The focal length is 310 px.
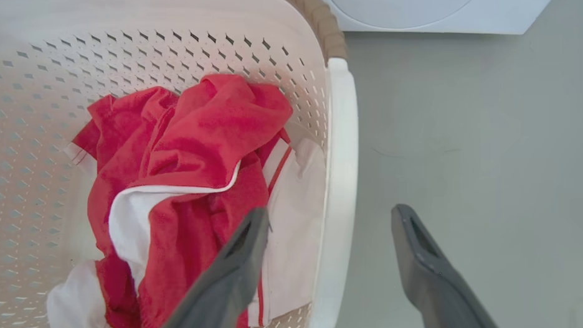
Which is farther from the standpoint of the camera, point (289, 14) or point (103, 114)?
point (103, 114)

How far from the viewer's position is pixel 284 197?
19.9 cm

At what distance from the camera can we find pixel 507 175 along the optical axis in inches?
9.02

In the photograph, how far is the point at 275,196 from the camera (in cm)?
19.9

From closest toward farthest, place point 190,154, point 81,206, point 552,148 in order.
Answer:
point 190,154
point 552,148
point 81,206

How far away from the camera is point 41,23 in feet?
0.64

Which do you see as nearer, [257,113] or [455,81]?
[257,113]

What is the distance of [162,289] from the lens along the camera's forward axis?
0.18 metres

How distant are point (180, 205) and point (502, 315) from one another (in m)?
0.24

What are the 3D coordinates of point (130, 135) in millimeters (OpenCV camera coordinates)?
(-123, -22, 247)

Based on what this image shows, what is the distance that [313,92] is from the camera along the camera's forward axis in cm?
18.3

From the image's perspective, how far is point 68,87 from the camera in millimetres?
244

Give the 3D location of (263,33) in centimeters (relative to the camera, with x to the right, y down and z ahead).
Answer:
(-1.5, -7.1, 16.9)

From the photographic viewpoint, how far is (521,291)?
0.21 m

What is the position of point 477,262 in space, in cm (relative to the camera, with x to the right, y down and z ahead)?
(14.6, 7.8, 22.4)

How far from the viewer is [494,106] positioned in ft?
0.79

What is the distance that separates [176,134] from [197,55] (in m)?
0.06

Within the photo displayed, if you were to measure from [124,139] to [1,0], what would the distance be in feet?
0.36

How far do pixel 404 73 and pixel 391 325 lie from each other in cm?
21.1

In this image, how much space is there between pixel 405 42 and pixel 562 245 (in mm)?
211

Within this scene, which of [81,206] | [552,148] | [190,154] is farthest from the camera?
[81,206]

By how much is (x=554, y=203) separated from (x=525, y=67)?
11.7 cm

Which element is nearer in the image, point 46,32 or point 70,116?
point 46,32
